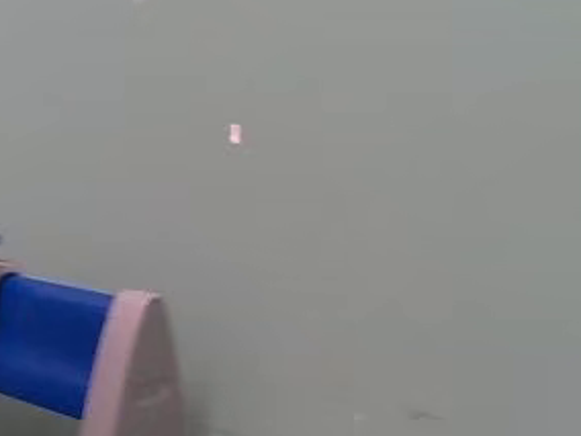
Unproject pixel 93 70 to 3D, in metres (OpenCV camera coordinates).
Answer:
(-0.130, -0.097, 0.534)

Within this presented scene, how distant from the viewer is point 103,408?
39.3 cm

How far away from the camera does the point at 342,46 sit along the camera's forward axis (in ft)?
1.469

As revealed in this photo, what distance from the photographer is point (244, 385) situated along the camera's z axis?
48.4cm

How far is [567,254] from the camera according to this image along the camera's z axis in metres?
0.393

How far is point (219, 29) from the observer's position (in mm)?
485

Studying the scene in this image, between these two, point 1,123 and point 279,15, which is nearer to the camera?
point 279,15

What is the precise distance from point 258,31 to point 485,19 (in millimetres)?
126

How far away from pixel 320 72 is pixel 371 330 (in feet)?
0.466

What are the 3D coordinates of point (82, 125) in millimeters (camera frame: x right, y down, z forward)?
(-140, -62, 541)

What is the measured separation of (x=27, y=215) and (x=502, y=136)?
334mm

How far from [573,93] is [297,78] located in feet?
0.469

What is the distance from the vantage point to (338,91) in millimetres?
449

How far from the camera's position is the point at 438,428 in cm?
42.5

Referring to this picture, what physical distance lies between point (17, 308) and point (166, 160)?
0.433ft

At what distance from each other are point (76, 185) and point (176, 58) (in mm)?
115

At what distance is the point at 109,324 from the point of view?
0.403 meters

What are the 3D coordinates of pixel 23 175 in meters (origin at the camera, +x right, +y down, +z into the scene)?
(-0.193, -0.032, 0.571)

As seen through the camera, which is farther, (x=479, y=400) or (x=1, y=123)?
(x=1, y=123)

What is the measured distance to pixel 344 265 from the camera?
0.449m

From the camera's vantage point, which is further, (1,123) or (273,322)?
(1,123)
